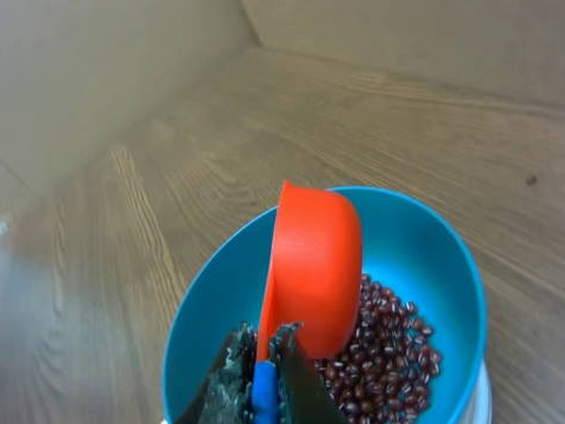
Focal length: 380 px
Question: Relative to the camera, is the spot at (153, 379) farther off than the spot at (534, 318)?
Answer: Yes.

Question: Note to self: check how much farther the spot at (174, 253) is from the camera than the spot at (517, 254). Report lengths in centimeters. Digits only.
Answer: 19.0

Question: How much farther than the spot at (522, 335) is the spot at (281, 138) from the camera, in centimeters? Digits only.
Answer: 30.3

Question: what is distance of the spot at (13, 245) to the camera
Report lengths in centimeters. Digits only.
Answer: 73.0

